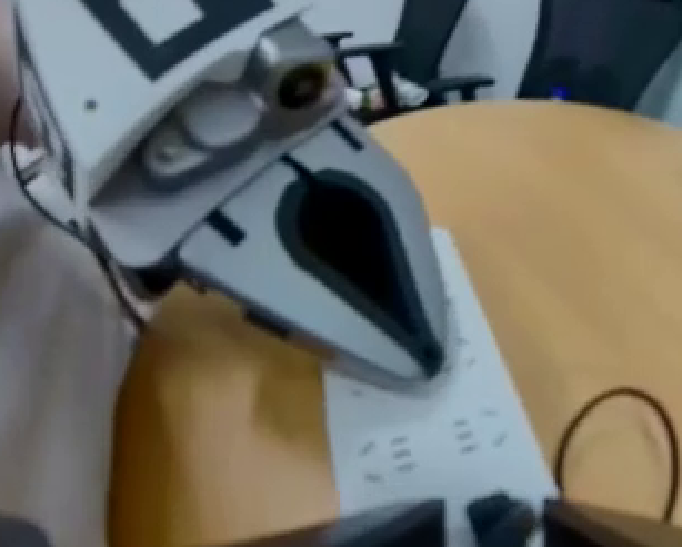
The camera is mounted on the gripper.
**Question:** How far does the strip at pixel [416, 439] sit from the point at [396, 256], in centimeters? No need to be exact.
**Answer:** Roughly 8 centimeters in a straight line.

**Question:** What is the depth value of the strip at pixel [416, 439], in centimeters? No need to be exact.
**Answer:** 13 centimeters, roughly.

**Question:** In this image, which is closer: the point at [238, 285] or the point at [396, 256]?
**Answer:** The point at [238, 285] sits closer.

